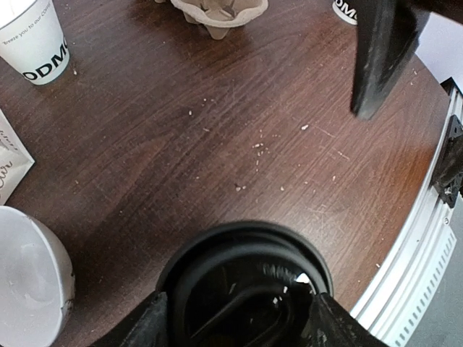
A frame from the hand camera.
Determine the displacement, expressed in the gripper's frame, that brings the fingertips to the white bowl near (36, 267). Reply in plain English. Shift 0.188 meters left, 0.053 meters down and 0.050 meters forward.
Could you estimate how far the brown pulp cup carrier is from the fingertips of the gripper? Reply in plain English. The gap is 0.326 meters.
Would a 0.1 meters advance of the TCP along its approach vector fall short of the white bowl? No
